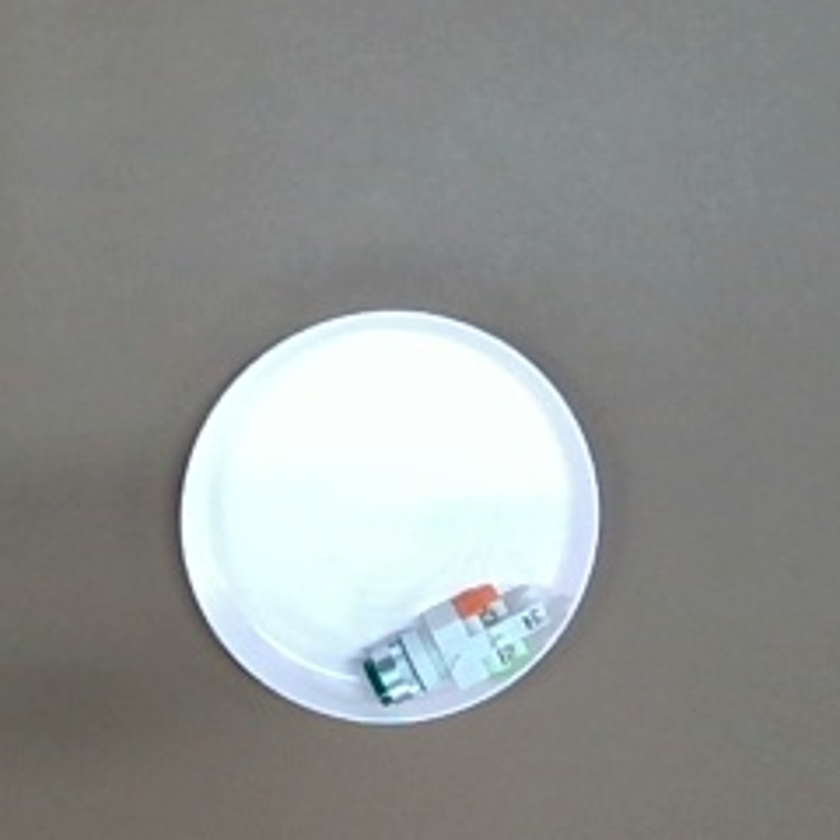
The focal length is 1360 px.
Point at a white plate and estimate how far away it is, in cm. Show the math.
Position in the image: (393, 463)
Opposite edges: (183, 518), (596, 518)
Size in the image = 596 - 183 = 413 px
Real size ≈ 18.2 cm
Depth = focal length × real size / size in the image = 1360 × 18.2 / 413 = 59.9 cm
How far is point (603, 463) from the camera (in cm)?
60.7
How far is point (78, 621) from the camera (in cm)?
62.5
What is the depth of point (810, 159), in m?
0.583
